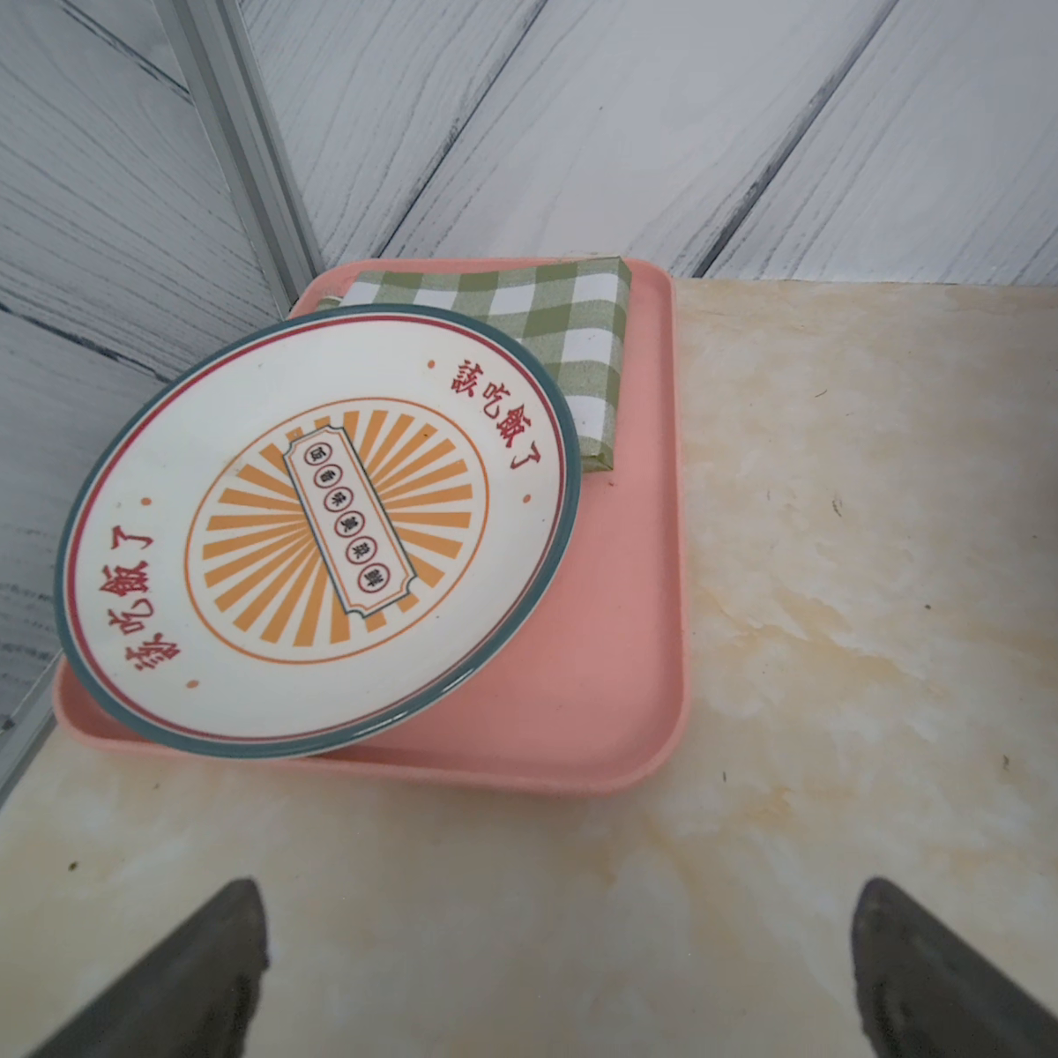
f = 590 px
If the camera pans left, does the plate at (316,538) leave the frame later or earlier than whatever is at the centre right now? Later
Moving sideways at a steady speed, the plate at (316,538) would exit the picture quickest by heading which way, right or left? Left
